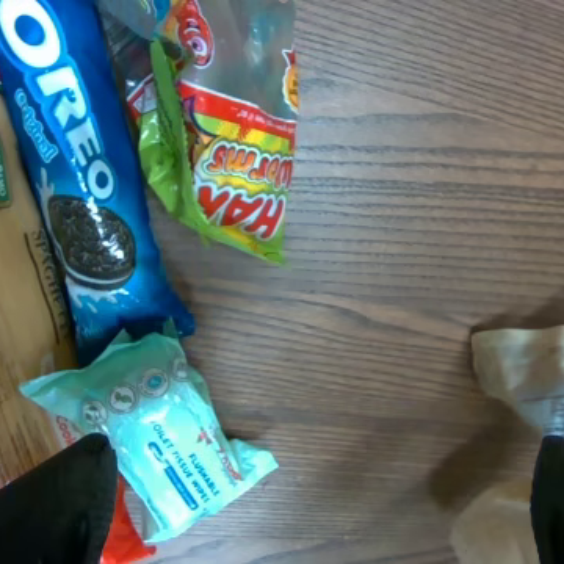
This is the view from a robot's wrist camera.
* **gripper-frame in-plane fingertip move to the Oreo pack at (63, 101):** 11 cm left, 5 cm up.
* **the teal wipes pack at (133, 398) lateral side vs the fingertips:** Left.
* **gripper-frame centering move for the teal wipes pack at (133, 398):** 9 cm left, 8 cm down.
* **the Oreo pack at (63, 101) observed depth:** 22 cm.
